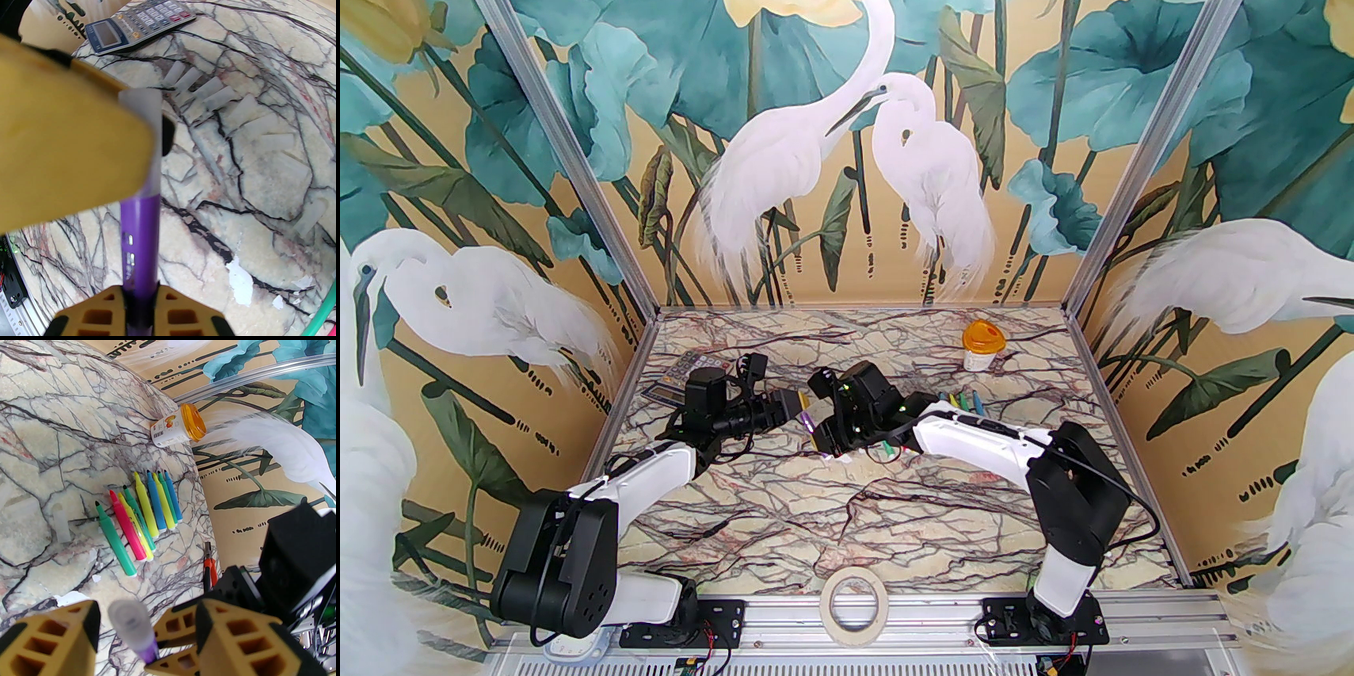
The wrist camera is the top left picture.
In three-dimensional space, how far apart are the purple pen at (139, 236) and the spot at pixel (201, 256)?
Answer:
The real-world distance between the purple pen at (139, 236) and the spot at pixel (201, 256) is approximately 14.3 centimetres.
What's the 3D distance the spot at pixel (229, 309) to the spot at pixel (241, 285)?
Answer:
A straight line from the spot at pixel (229, 309) to the spot at pixel (241, 285) would be 2.6 centimetres long.
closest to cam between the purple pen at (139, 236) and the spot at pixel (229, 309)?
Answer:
Looking at the purple pen at (139, 236) and the spot at pixel (229, 309), what sits nearer the lens is the purple pen at (139, 236).
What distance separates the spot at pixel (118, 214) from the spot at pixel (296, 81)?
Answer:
As the crow flies, the spot at pixel (118, 214) to the spot at pixel (296, 81) is 26.4 centimetres.
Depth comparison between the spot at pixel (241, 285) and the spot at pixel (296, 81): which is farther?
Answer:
As for the spot at pixel (241, 285) and the spot at pixel (296, 81), the farther away is the spot at pixel (296, 81).
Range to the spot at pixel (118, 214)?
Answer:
The distance from the camera to the spot at pixel (118, 214) is 24.1 centimetres.
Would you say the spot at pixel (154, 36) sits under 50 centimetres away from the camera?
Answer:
Yes.
